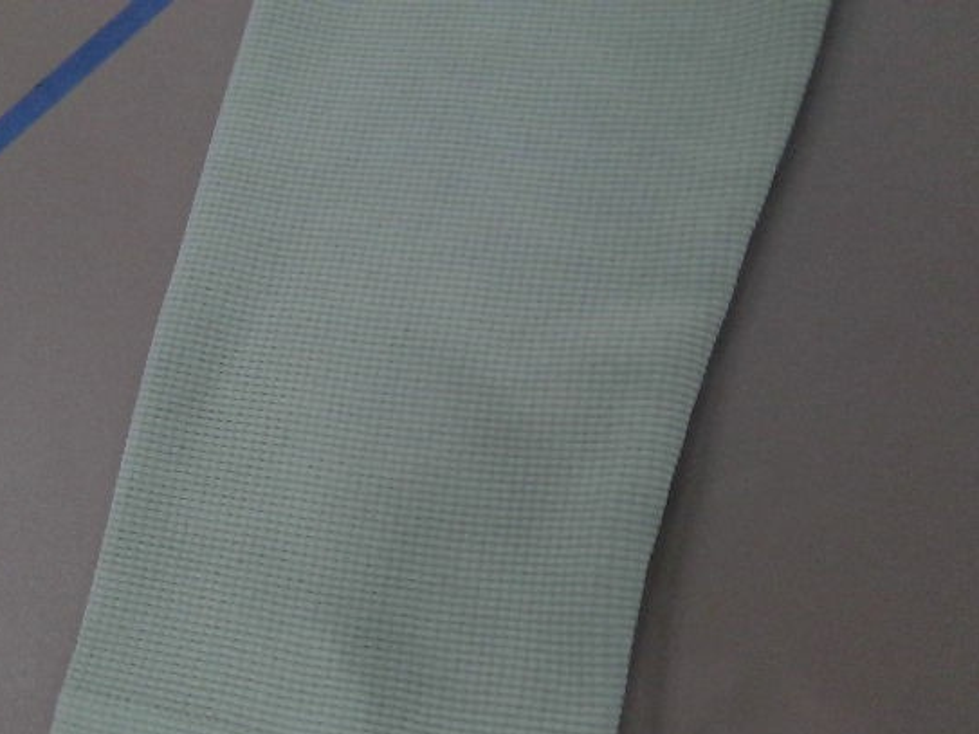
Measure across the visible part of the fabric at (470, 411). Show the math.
Physical span: about 12.8 cm
Edges: (160, 322), (671, 469)
Span in the image = sqrt((671 - 160)^2 + (469 - 322)^2) = 532 px
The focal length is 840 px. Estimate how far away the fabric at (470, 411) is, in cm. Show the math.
Depth = focal length * physical span / span in the image = 840 * 12.8 / 532 = 20.2 cm
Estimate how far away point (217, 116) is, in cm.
22.2
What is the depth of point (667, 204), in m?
0.19
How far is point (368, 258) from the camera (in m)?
0.20
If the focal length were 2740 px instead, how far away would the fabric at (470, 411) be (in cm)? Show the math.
Depth = focal length * physical span / span in the image = 2740 * 12.8 / 532 = 65.9 cm
